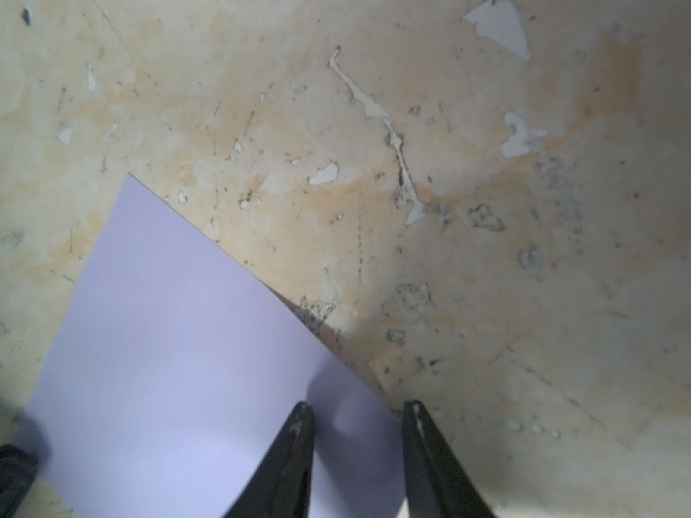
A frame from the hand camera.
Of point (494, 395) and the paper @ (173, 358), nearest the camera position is point (494, 395).
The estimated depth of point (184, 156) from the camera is 11 cm.
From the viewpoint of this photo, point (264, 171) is 10 cm away.
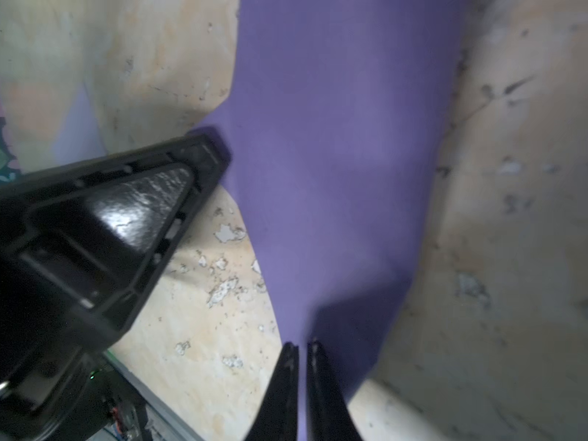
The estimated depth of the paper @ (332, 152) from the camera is 8 cm.
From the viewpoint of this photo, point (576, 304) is 6 cm away.
